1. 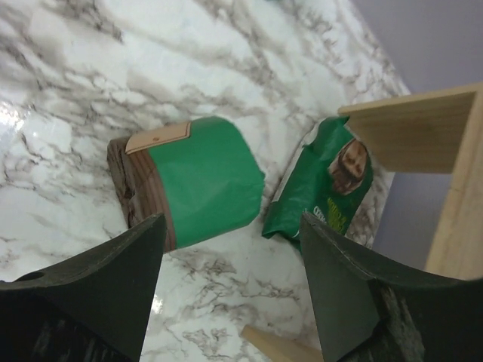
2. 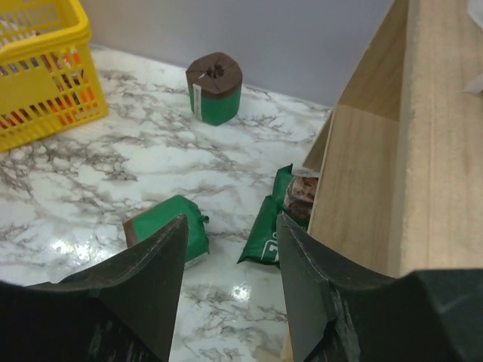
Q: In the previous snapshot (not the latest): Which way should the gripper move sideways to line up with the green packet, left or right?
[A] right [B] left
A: [A] right
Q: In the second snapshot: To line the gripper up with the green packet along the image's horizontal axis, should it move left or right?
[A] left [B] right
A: [A] left
